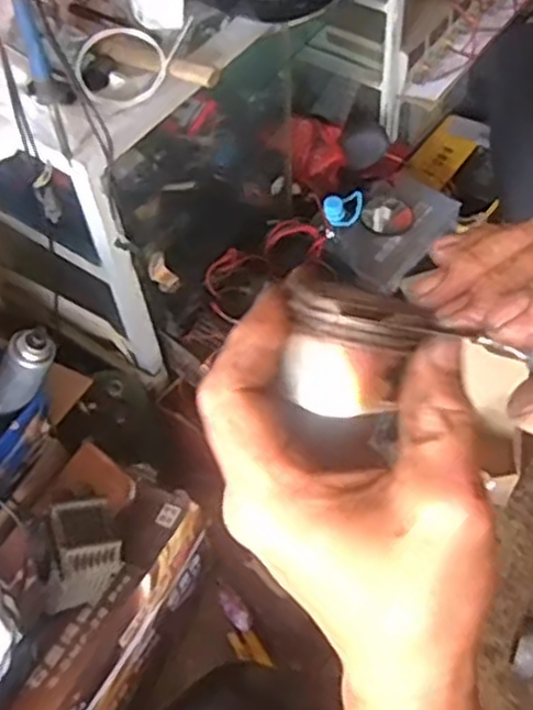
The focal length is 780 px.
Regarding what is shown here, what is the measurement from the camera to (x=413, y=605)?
0.242 meters

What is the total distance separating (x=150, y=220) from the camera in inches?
53.52

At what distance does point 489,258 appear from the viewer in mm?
232

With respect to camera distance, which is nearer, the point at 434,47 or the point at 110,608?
the point at 110,608

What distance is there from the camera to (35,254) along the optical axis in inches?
46.31

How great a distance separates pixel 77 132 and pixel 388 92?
0.872 metres

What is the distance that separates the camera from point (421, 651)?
0.806ft

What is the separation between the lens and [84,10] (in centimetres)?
99.9

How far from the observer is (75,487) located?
99.3cm

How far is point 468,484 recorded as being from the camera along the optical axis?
239mm

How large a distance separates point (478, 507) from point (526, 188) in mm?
1297

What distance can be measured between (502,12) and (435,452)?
1622mm

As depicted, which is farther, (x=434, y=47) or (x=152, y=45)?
(x=434, y=47)

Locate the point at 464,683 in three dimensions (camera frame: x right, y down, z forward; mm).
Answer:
(63, 101, 257)

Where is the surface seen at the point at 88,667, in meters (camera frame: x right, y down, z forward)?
(-0.207, 0.361, 0.970)

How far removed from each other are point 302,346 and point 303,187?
131.5cm

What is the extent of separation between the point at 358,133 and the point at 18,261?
707 millimetres

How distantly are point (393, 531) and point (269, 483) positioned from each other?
1.58 inches

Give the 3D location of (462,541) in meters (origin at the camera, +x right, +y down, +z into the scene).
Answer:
(0.059, 0.054, 0.240)

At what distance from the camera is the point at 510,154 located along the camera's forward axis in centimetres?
139.8
